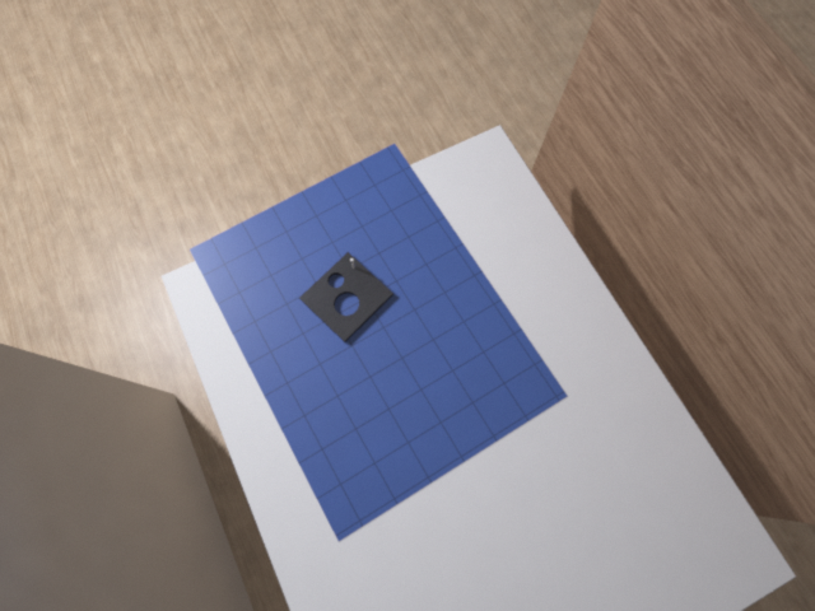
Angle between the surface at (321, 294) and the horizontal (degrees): 0°
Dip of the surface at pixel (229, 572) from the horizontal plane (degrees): 90°
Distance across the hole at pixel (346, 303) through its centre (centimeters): 4 cm
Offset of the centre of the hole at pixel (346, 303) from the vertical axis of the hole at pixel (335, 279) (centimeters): 4 cm
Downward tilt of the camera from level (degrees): 73°
